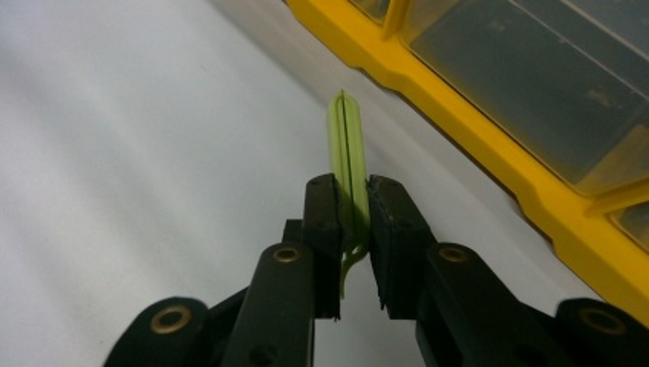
How far does the camera sit from point x=46, y=331?
=> ~0.143 m
Which one is farther, camera-wise: point x=559, y=162 or point x=423, y=294?
=> point x=559, y=162
Which is farther out, point x=257, y=149 or point x=429, y=259?
=> point x=257, y=149
Is point x=300, y=240 or point x=234, y=282 the nearer one?
=> point x=300, y=240
